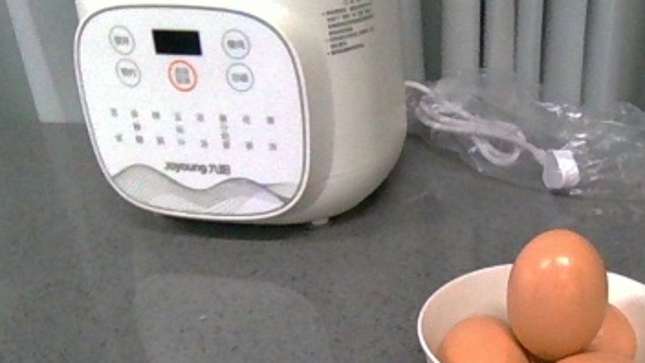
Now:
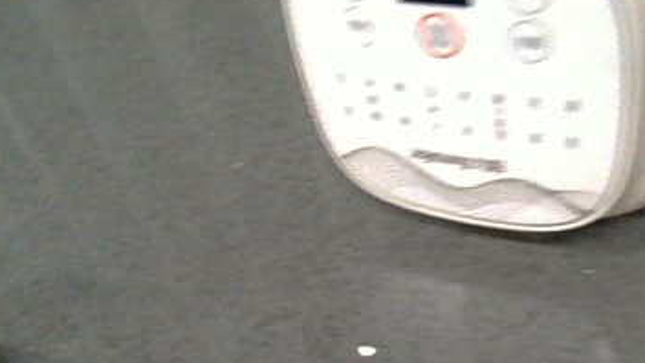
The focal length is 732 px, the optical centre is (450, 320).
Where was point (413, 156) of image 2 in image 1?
[166, 168]
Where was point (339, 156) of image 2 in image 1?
[112, 176]
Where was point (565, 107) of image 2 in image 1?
[266, 121]
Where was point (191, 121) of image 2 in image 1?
out of view
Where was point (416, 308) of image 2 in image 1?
[167, 274]
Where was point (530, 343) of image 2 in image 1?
[250, 284]
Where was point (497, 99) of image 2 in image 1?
[222, 119]
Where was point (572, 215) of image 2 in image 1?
[279, 203]
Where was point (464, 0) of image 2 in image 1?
[197, 51]
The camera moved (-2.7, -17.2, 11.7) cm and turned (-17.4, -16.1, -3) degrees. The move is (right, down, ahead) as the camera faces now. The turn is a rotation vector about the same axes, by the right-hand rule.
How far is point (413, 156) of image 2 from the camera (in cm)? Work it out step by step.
In image 1: (166, 168)
Lens distortion: small
With the camera's turn undone = (166, 168) rotated by (17.4, 16.1, 3) degrees = (381, -80)
Parallax in y = -80 - 156 = -236 px
Pixels from centre = -80 - 320 = -400 px
Depth = (focal length * move down - pixels from centre * move ahead) / parallax = (732 * (-17.2) - (-400) * 11.7) / (-236) = (-12590.4 - (-4680)) / (-236) = -7910.4 / (-236) = 33.5 cm
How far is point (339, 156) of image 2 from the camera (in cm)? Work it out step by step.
In image 1: (112, 176)
Lens distortion: small
With the camera's turn undone = (112, 176) rotated by (17.4, 16.1, 3) degrees = (330, -68)
Parallax in y = -68 - 156 = -224 px
Pixels from centre = -68 - 320 = -388 px
Depth = (focal length * move down - pixels from centre * move ahead) / parallax = (732 * (-17.2) - (-388) * 11.7) / (-224) = (-12590.4 - (-4539.6)) / (-224) = -8050.8 / (-224) = 35.9 cm
